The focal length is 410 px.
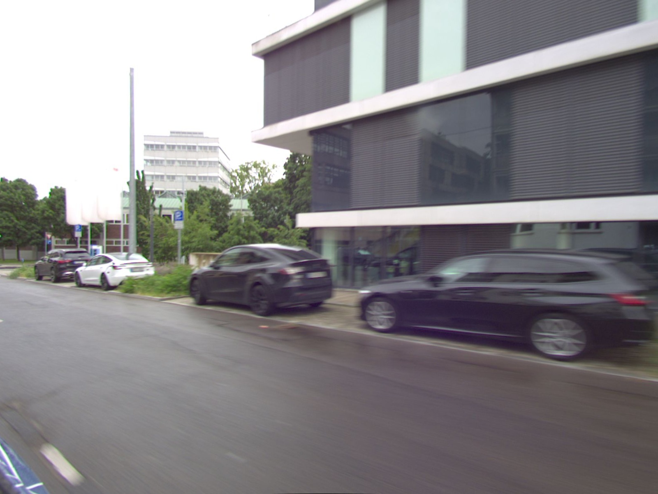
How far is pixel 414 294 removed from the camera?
6.83 m

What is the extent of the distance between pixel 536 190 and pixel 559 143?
3.89ft

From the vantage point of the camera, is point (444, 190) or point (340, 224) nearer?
point (444, 190)

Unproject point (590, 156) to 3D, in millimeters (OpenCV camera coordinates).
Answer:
(6107, -2059, 9596)

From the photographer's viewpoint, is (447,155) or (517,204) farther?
(447,155)

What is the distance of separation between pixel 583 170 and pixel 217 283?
9.24 metres

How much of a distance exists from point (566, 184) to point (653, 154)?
1.70m

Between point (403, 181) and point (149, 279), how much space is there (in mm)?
9244

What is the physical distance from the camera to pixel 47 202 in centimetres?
5513

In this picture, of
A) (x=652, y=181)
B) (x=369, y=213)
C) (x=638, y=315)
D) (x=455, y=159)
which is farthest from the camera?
(x=369, y=213)

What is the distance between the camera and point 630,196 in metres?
8.86

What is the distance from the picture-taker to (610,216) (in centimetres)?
909

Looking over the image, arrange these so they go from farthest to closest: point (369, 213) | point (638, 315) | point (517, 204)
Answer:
1. point (369, 213)
2. point (517, 204)
3. point (638, 315)

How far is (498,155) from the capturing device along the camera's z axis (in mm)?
10958

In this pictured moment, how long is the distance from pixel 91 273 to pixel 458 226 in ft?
46.9

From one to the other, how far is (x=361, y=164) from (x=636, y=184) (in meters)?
7.68

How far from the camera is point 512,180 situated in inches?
421

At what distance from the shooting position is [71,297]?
45.0 ft

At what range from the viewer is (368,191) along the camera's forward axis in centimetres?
1379

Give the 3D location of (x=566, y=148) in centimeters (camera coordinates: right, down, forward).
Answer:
(571, -230, 989)

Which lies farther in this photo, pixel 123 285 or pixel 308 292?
pixel 123 285

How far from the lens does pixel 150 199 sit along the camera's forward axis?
5806 cm

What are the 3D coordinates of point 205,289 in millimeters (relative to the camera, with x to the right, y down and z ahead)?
(-3297, 1090, 10939)
